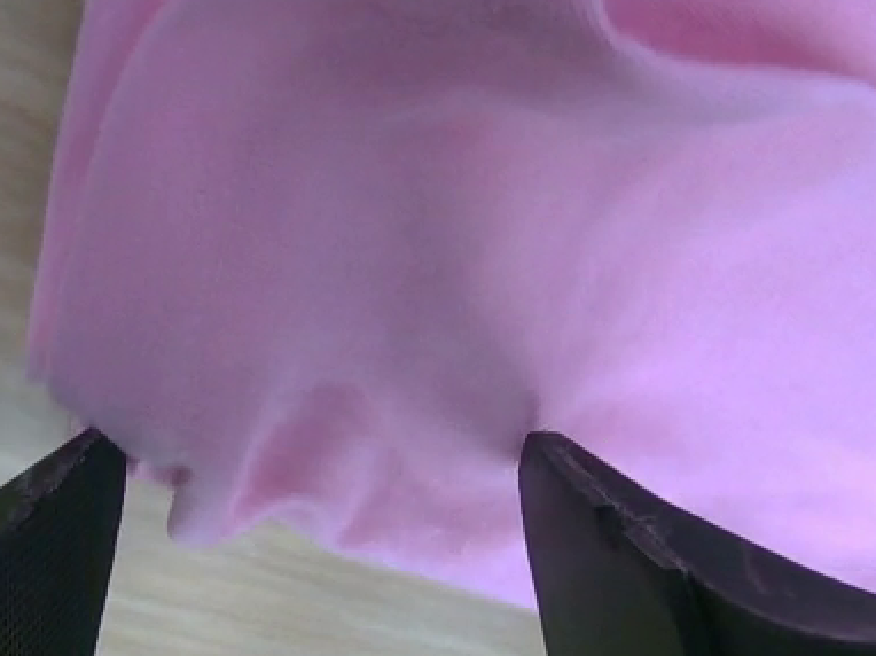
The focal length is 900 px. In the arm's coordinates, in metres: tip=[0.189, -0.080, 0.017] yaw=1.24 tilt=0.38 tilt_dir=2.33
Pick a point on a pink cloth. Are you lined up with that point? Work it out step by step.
Pink cloth: at (629, 115)
Going straight down, the gripper lands at: (322, 428)
Offset right in the picture ≈ 0.046 m
Offset up in the picture ≈ 0.053 m
Picture right, in the arm's axes = (cos(yaw), sin(yaw)) = (cos(1.24), sin(1.24)) = (0.325, 0.946)
Picture up, in the arm's axes = (-sin(yaw), cos(yaw)) = (-0.946, 0.325)
Move = offset right × picture right + offset up × picture up = 0.046 × (0.325, 0.946) + 0.053 × (-0.946, 0.325) = (-0.035, 0.061) m
Goal = tip + move = (0.189, -0.080) + (-0.035, 0.061) = (0.154, -0.019) m
Distance to move = √((-0.035)² + 0.061²) = 0.070 m
Lined up (within 0.02 m)? 0.070 ≥ 0.02, so no
